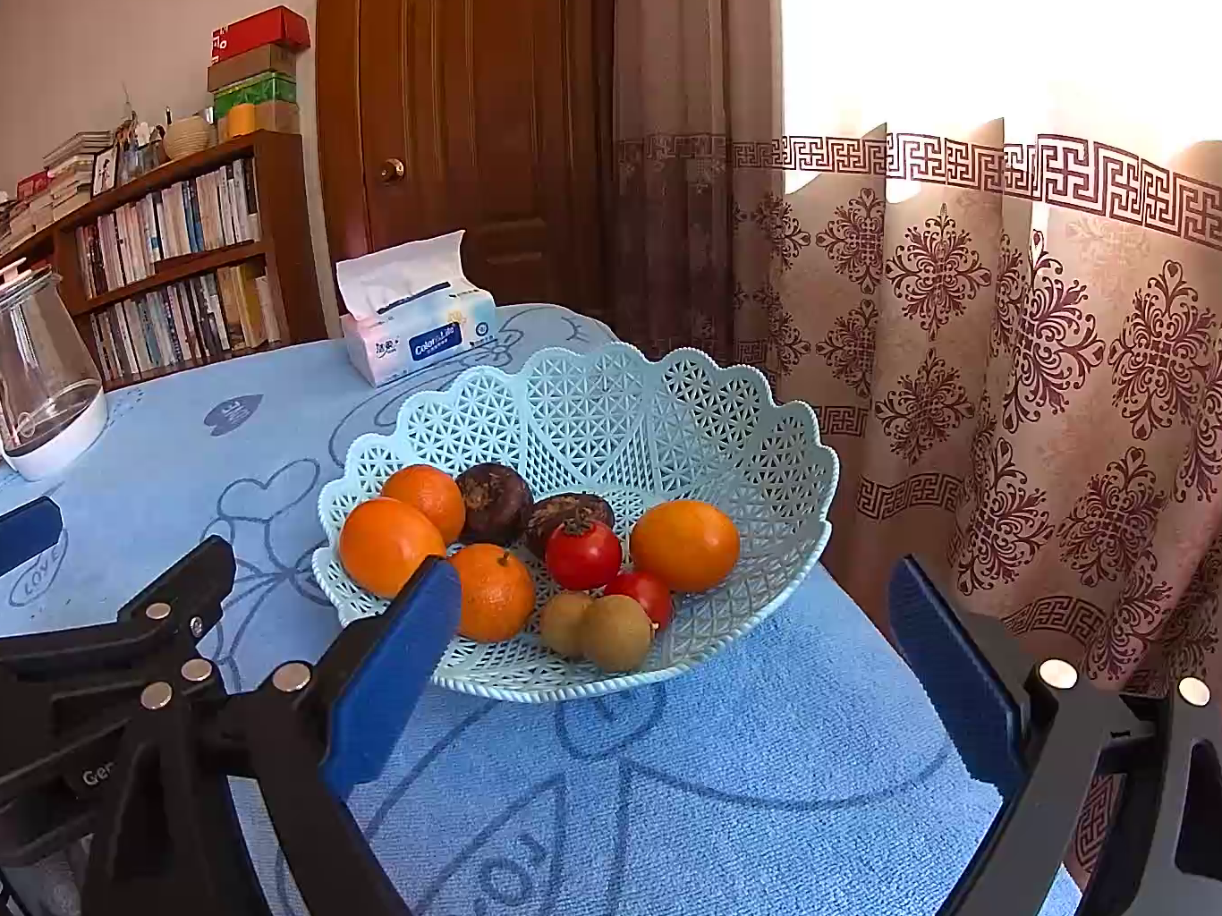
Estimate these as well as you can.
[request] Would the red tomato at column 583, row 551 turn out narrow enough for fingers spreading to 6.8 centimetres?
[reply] Yep
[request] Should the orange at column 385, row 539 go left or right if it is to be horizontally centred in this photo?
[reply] Right
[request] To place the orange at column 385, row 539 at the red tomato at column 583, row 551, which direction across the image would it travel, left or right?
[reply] Right
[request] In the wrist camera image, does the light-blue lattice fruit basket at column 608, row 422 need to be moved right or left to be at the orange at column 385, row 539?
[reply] Left
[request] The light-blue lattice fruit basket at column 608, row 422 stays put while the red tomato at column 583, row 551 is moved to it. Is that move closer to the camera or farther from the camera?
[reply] Farther
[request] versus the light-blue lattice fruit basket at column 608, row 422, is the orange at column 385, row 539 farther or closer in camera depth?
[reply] Closer
